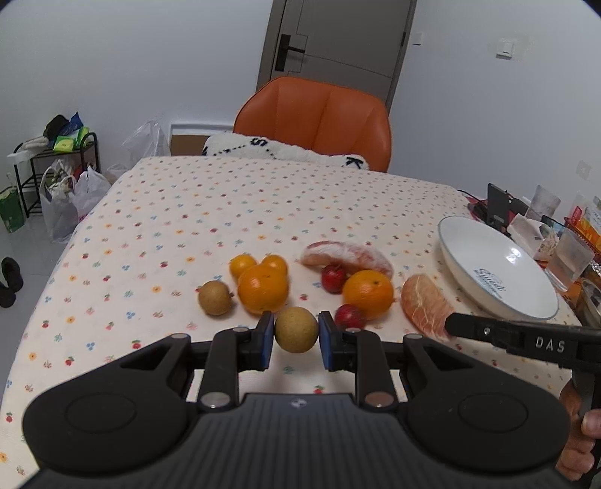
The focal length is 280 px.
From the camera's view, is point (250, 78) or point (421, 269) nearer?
point (421, 269)

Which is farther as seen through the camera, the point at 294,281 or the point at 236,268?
the point at 294,281

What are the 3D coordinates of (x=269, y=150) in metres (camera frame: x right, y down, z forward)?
(-0.080, -0.279, 0.737)

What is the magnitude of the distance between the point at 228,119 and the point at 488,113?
1413mm

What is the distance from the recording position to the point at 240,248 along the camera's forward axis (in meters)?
0.278

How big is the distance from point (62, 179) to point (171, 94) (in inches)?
30.80

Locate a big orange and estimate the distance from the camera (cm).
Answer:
[263, 289], 19.9 cm

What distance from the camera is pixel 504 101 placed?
81.1cm

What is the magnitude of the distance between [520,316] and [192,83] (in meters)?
1.734

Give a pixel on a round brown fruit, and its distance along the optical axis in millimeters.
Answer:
[296, 329], 139 millimeters

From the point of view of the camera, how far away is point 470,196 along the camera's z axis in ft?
2.039

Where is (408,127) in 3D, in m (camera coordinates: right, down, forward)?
(0.664, -0.752, 1.492)

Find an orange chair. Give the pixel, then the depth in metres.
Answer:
[316, 120], 0.811 metres

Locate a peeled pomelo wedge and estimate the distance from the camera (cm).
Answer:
[346, 256], 23.6 cm

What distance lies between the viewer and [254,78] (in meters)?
1.395

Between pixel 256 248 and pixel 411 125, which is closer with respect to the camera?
pixel 256 248

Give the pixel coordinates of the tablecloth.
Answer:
(188, 211)

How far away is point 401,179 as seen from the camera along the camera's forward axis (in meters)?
0.579

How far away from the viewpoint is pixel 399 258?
31.6 cm

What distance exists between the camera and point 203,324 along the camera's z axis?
19.6 cm

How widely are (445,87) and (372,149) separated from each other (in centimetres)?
90.0

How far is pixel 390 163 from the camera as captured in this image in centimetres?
168.5
